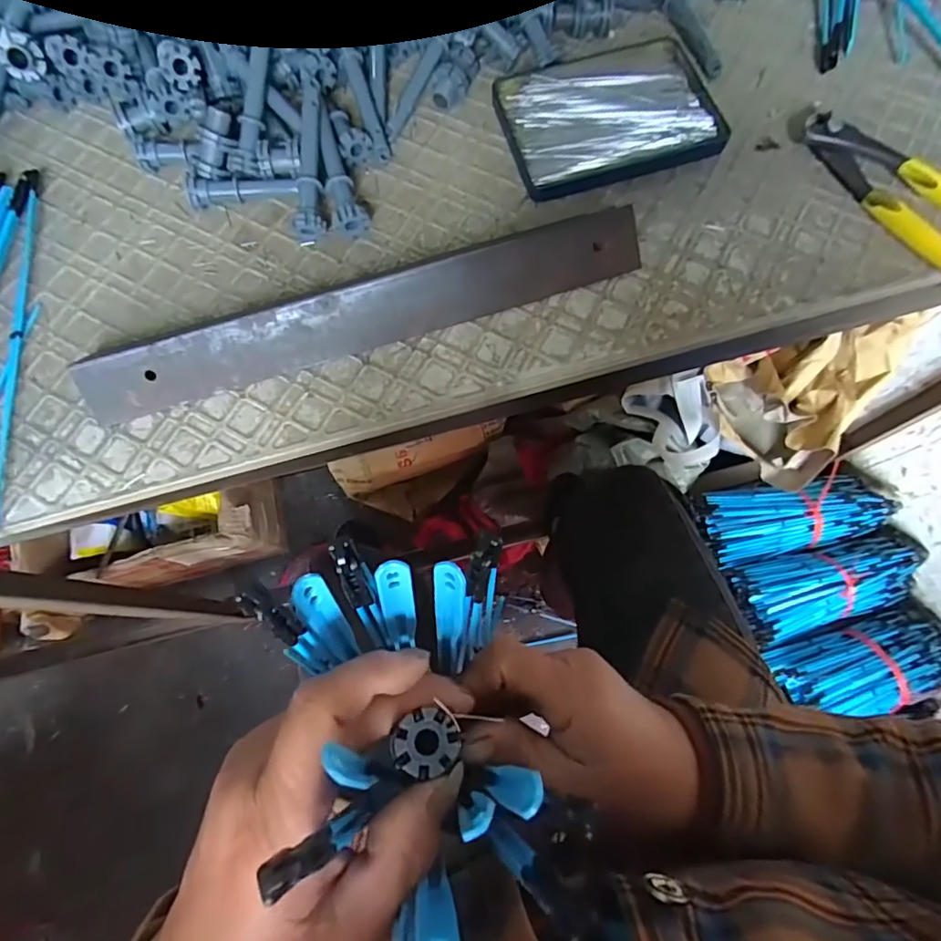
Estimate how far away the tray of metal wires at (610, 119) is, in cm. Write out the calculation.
Endpoints: (507, 143), (708, 91)
Actual size ≈ 13.3 cm
Size in the image = √((708 - 507)² + (143 - 91)²) = 208 px
Focal length ≈ 540 px
Depth = focal length × actual size / size in the image = 540 × 13.3 / 208 = 34.5 cm
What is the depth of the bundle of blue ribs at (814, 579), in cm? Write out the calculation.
Endpoints: (740, 609), (925, 559)
Actual size ≈ 29.6 cm
Size in the image = √((925 - 740)² + (609 - 559)²) = 192 px
Depth = focal length × actual size / size in the image = 540 × 29.6 / 192 = 83.2 cm
